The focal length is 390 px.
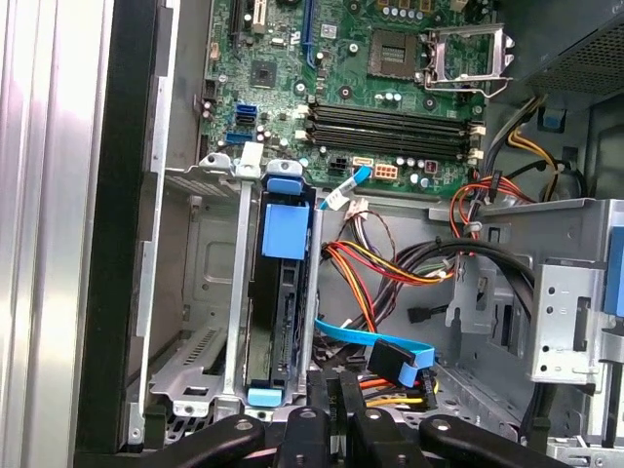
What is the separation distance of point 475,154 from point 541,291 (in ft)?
0.528

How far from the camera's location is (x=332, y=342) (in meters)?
0.284

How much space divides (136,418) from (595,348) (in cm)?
23.2

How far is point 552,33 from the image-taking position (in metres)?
0.269

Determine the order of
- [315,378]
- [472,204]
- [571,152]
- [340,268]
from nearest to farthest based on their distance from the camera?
[315,378] < [340,268] < [472,204] < [571,152]

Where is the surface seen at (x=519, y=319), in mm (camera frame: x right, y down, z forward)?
(181, 70, 334)

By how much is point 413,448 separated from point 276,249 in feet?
0.389

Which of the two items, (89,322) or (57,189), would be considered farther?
(57,189)

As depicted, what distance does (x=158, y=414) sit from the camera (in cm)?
17.8

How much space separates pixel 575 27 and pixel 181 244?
1.047ft

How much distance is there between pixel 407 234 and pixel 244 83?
19.4cm

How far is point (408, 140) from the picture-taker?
13.12 inches

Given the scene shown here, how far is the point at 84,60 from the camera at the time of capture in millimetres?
337

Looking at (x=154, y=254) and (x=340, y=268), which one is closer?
(x=154, y=254)

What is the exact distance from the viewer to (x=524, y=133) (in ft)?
1.163

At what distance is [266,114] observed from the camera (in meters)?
0.326

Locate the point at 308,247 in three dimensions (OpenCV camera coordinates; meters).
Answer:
(-0.002, 0.004, 0.201)

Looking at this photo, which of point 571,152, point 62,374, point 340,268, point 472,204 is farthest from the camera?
point 571,152

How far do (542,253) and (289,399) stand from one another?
18.3 cm

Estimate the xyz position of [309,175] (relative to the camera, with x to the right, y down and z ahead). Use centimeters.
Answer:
(-0.2, -5.3, 32.6)

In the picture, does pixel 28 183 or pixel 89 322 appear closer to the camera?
pixel 89 322

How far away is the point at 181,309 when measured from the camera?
1.082 ft

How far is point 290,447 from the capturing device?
0.091m
